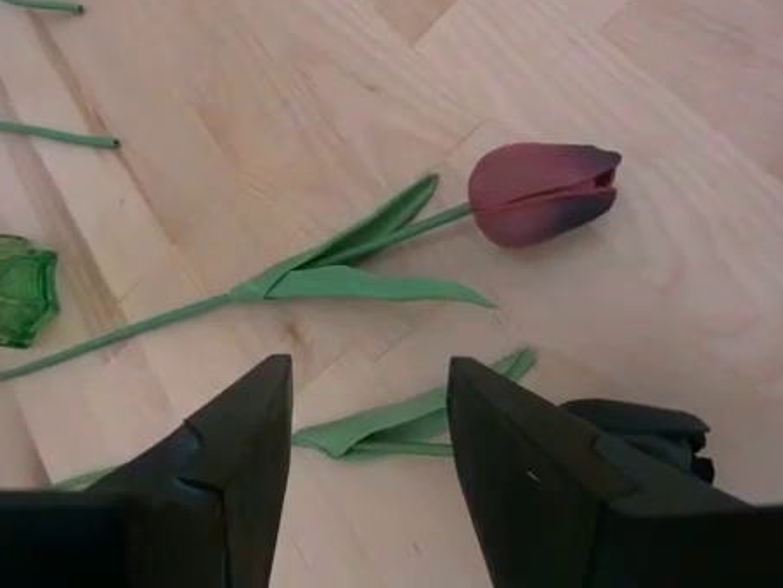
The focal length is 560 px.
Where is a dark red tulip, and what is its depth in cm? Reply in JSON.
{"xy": [539, 182], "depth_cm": 17.2}
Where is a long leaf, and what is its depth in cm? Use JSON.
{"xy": [336, 281], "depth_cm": 22.2}
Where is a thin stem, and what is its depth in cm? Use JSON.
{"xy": [189, 311], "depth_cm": 26.7}
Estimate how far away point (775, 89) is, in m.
0.173
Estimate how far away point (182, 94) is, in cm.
28.4
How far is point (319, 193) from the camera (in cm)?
24.2
